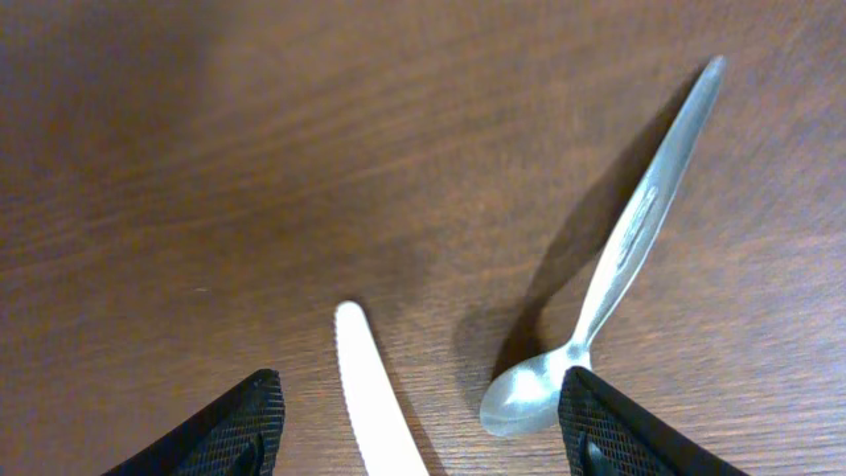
(1) If this picture were rotated 180 degrees, would the white plastic knife at (386, 418) end up to the left or right of the metal spoon at (518, 411)?
Solution: right
(2) If a finger tracing straight across the picture must touch the metal spoon at (518, 411) before the white plastic knife at (386, 418), does it start from the left or right?
Solution: right
